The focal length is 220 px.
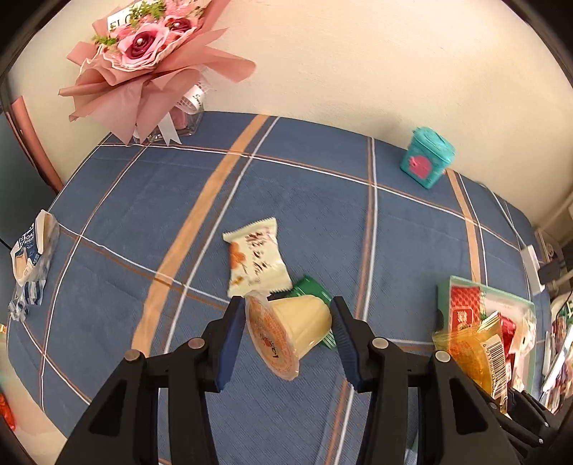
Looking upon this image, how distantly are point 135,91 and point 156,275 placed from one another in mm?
268

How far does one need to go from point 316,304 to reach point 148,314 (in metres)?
0.20

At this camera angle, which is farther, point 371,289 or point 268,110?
point 268,110

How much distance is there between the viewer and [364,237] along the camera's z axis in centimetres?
27.2

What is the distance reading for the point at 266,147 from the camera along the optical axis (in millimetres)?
346

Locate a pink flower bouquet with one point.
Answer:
[143, 64]

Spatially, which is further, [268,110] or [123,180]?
[268,110]

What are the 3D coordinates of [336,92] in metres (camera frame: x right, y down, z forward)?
(0.097, -0.293, 0.338)

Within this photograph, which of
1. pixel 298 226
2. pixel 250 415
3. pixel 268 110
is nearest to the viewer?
pixel 250 415

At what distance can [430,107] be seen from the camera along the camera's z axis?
29.6 cm

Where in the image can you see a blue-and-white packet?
(30, 250)

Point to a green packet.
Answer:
(310, 290)

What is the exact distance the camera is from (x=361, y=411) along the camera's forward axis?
17.3 centimetres

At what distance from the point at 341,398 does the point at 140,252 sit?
292 millimetres

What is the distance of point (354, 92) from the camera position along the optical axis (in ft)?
1.07

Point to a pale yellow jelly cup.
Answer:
[290,329]

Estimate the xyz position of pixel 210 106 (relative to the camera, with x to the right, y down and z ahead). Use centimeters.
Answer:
(-17.1, -31.6, 40.6)

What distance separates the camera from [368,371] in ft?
0.20

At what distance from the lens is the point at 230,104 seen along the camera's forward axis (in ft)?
1.30

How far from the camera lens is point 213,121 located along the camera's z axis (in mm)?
391

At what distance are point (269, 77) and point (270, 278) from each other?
1.239 ft

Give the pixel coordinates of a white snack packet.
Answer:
[256, 259]
